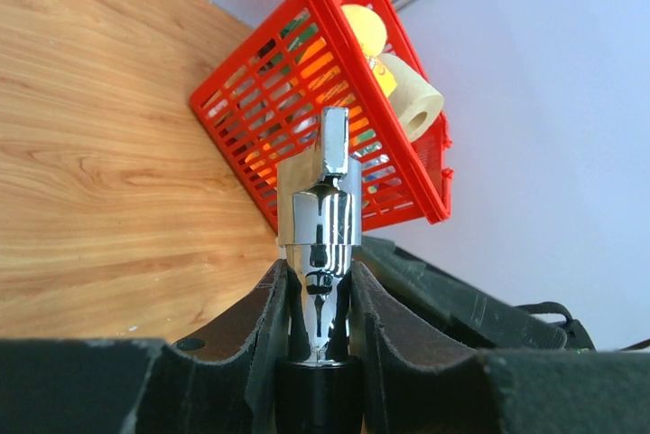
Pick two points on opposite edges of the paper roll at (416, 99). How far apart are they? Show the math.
Actual size ≈ 12.9 cm
Edges: (392, 54), (430, 126)
Size in pixels = √((430 - 392)² + (126 - 54)²) = 81 px
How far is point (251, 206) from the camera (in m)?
0.553
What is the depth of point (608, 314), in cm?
70.8
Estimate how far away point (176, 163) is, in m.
0.460
